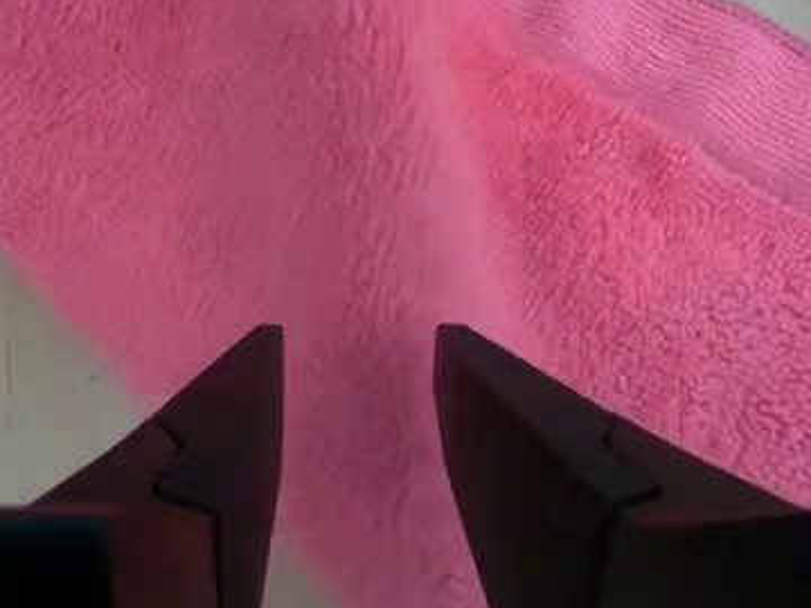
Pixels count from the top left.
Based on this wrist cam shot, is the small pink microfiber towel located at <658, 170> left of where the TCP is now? no
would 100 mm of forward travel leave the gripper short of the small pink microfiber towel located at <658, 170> no
